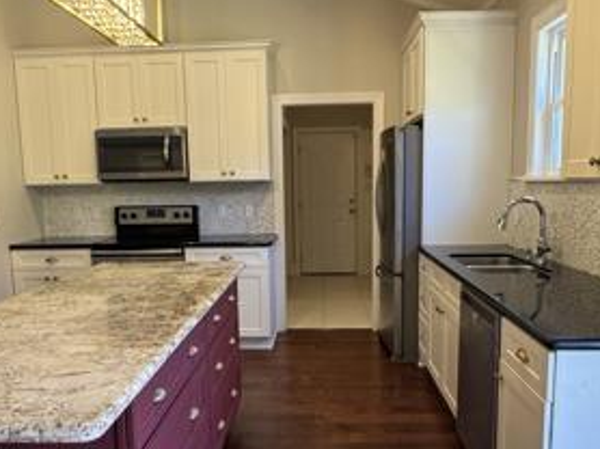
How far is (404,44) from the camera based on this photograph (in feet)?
15.1

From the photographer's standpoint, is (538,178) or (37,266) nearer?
(538,178)

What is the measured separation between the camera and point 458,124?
3.88 m

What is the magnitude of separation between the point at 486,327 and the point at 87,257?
3235mm

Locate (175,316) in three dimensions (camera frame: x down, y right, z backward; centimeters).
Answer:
(32, -43, -192)

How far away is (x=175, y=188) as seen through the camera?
4927mm

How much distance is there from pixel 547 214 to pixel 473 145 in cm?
79

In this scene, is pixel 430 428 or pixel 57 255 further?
pixel 57 255

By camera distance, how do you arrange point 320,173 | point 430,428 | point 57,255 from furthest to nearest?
point 320,173, point 57,255, point 430,428

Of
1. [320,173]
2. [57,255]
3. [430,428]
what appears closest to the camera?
[430,428]

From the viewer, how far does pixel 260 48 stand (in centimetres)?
458

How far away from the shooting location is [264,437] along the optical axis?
2913 millimetres

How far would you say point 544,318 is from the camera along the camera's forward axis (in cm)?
188

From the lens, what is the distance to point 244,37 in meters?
4.97

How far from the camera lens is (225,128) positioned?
4.61 m

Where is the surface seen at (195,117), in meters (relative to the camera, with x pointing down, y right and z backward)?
(-0.85, -0.85, -4.61)

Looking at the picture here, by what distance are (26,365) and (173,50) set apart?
142 inches

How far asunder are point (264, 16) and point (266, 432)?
351cm

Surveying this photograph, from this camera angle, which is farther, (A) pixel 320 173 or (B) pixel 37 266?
(A) pixel 320 173

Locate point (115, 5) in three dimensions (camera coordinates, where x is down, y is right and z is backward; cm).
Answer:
(-85, -72, -225)

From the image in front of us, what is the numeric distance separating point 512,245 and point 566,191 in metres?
0.81

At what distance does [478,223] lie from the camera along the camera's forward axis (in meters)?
3.97

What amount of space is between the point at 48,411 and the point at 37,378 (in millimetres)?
235
